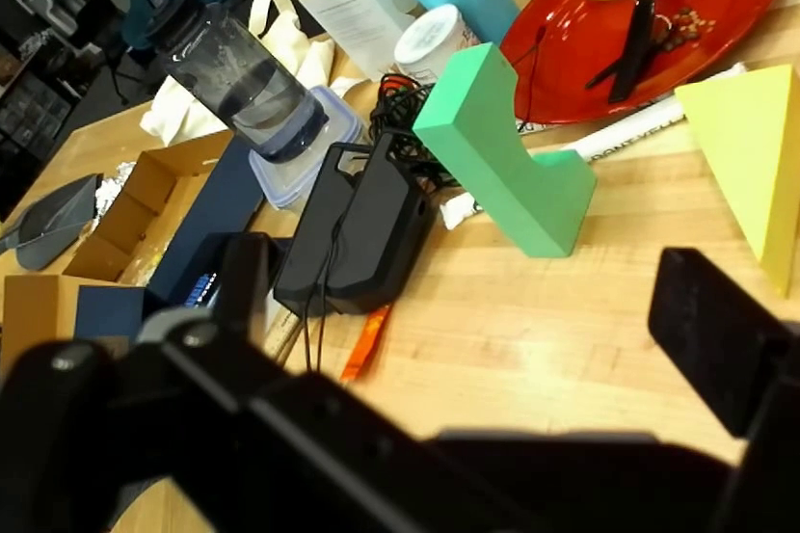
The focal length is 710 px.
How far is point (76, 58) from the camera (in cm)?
661.8
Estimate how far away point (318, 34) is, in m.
1.229
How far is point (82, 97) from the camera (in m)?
6.523
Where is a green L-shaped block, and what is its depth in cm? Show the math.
Pixel: (534, 189)
Opposite edges: (443, 73), (574, 243)
Apparent span = sqrt((574 - 443)^2 + (243 - 73)^2) = 215 px
True span ≈ 16.2 cm
Depth = focal length * true span / apparent span = 710 * 16.2 / 215 = 53.5 cm
